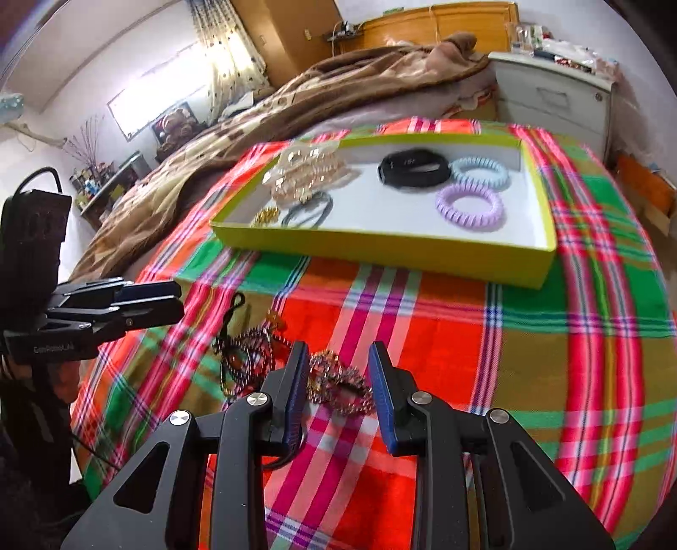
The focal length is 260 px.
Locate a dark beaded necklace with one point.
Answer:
(246, 356)

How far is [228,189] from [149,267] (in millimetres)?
167

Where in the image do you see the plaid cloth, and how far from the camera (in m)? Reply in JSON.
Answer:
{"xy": [444, 339], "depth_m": 0.128}

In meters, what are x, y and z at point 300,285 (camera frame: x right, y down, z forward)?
(-0.026, 0.001, 0.185)

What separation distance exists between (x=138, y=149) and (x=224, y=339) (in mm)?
2776

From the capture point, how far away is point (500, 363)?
108mm

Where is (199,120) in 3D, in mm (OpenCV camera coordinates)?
(-1279, -1523, 1826)

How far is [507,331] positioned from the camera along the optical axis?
0.116 m

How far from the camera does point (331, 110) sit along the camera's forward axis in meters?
0.512

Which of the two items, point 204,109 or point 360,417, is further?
point 204,109

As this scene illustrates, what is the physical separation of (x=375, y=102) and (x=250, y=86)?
88.15 inches

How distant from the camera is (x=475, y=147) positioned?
7.78 inches

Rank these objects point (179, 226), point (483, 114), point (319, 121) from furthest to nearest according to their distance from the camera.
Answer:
point (483, 114) → point (319, 121) → point (179, 226)

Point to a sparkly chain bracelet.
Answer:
[339, 387]

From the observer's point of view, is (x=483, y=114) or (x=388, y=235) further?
(x=483, y=114)

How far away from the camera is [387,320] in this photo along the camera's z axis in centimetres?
14.6

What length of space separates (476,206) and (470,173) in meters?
0.053

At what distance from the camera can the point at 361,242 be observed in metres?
0.157

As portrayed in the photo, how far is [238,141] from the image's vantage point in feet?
1.775

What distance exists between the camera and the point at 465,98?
0.578 meters
